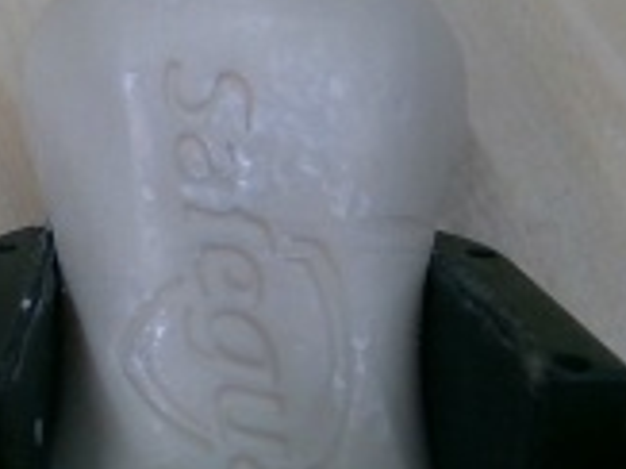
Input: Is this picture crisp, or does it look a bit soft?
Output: It looks a bit soft and blurry, though the larger engraved letters can still be read.
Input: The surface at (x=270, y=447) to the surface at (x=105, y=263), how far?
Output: 21 mm
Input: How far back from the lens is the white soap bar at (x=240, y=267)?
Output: 72 mm
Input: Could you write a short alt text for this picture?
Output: A close-up of a white Safeguard soap bar between two dark gripper fingers.
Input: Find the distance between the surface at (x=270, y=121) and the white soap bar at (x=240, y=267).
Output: 13 mm
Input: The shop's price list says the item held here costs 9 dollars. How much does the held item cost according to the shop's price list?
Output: It costs 9 dollars.
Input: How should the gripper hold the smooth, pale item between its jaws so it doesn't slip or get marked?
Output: Gently but firmly, by its sides
